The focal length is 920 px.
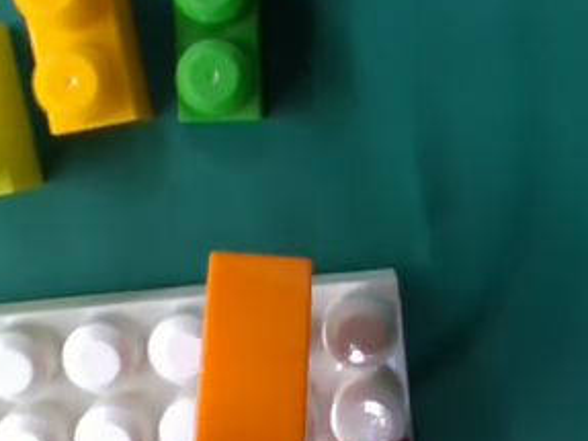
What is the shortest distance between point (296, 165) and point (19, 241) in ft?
0.380

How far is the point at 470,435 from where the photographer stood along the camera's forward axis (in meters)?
0.377

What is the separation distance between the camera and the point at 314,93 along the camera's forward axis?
36.0cm

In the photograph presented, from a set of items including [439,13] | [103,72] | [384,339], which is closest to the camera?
[103,72]

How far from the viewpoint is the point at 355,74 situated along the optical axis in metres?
0.359

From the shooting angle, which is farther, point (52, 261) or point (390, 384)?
point (52, 261)

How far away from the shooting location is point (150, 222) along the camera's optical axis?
0.367m

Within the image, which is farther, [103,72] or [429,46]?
[429,46]

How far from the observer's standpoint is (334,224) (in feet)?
1.202

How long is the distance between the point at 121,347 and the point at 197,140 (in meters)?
0.087

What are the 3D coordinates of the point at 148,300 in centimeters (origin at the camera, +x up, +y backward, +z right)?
(-3.0, -34.5, -5.5)

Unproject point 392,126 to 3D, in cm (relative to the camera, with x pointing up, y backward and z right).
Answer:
(3.7, -36.1, 3.8)

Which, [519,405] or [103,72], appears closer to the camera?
[103,72]

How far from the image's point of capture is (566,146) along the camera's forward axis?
0.361 m

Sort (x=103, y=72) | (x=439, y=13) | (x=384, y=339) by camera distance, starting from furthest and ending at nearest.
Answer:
1. (x=439, y=13)
2. (x=384, y=339)
3. (x=103, y=72)

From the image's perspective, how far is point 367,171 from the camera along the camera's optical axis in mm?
363

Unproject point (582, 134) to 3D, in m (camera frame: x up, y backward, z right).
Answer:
(0.033, -0.361, 0.110)

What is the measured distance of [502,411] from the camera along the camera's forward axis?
1.231 ft

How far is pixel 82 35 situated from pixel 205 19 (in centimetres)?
4.3

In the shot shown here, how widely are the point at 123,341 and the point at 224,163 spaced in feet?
0.264

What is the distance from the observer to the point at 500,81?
1.176ft

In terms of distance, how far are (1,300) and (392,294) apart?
0.159m

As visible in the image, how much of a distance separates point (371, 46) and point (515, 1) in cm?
5.6
